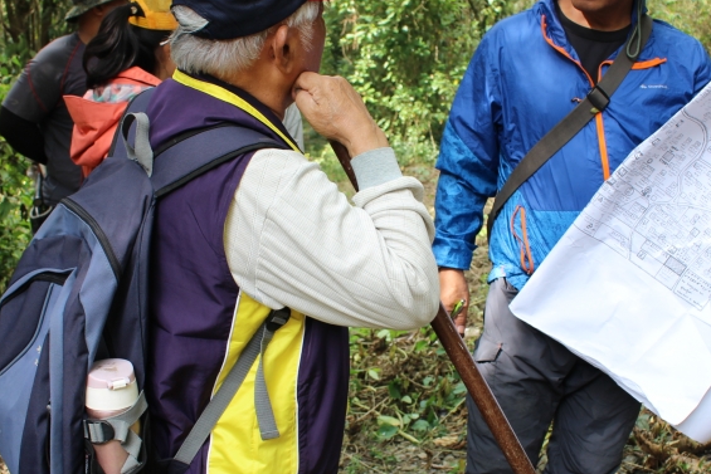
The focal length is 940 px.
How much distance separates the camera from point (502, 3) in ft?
36.3

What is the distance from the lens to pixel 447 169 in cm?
262

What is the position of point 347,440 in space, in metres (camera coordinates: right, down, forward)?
(-0.03, 0.94, 4.28)

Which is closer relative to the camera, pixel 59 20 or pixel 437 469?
pixel 437 469

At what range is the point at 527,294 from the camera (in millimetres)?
2365

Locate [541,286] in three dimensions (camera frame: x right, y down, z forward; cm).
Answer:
(47, 12, 237)

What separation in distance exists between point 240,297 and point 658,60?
4.62ft

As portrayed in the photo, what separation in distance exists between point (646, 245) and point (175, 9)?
1330 millimetres

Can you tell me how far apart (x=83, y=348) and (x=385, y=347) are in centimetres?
358

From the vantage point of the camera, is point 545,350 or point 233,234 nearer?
point 233,234

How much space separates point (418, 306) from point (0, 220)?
126 inches

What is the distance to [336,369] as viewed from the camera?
5.67ft

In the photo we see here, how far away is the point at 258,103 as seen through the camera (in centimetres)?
173

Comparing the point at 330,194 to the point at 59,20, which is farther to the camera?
the point at 59,20

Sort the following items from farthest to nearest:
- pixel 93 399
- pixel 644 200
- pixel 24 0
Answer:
pixel 24 0 → pixel 644 200 → pixel 93 399

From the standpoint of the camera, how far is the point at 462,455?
4.04 metres

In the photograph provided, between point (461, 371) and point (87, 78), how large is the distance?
175 cm

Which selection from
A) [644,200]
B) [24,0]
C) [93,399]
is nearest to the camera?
[93,399]

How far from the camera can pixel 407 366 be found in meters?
4.78

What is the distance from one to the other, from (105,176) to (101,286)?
255 mm

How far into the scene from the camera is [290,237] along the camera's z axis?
153 centimetres

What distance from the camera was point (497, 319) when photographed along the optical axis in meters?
2.56

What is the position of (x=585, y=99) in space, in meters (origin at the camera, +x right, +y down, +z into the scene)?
(0.59, -0.35, 2.41)
